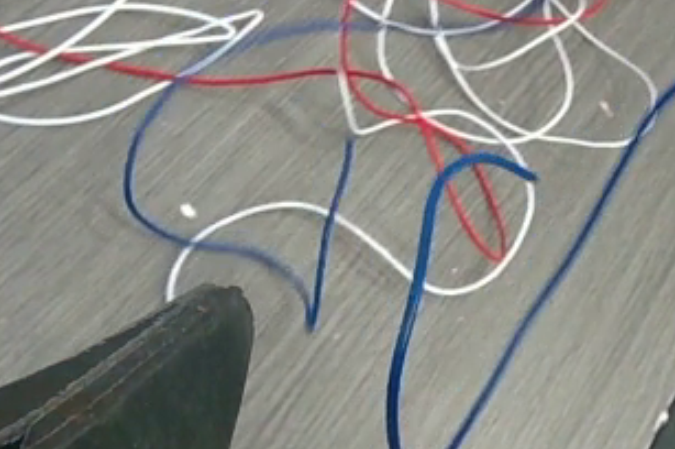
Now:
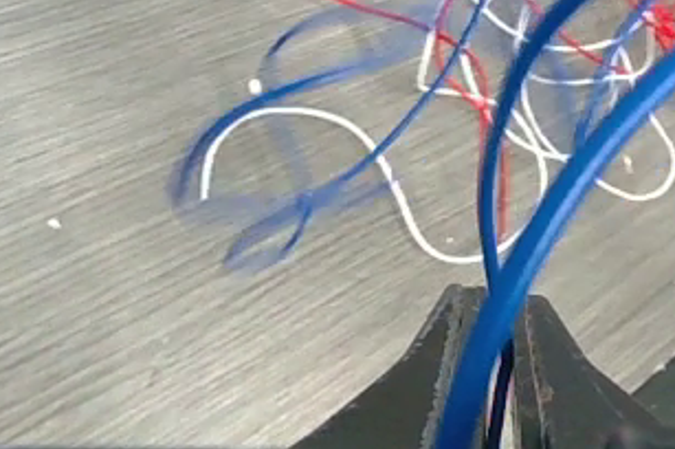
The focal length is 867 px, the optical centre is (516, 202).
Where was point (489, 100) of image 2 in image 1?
[433, 111]
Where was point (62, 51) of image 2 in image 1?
out of view
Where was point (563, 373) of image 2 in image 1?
on the gripper
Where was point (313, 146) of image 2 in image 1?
[274, 242]
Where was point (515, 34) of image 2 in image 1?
[433, 32]
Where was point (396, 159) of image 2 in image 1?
[365, 215]
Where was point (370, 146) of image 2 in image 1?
[327, 215]
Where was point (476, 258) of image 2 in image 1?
[489, 277]
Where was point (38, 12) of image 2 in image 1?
out of view
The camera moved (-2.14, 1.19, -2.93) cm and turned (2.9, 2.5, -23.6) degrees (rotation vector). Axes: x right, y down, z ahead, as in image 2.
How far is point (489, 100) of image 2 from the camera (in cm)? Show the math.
In image 1: (433, 111)
Lens distortion: small
Corrected for the turn = (433, 111) rotated by (-2.9, -2.5, 23.6) degrees = (431, 120)
Parallax in x = 431 - 489 = -58 px
Pixels from centre = 431 - 516 = -85 px
Depth = (focal length * move right - pixels from centre * move ahead) / parallax = (867 * (-2.14) - (-85) * (-2.93)) / (-58) = (-1855.38 - 249.05) / (-58) = -2104.43 / (-58) = 36.3 cm
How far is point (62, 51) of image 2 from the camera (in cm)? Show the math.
In image 1: out of view, so can't triangulate
Depth by eye: about 26.5 cm
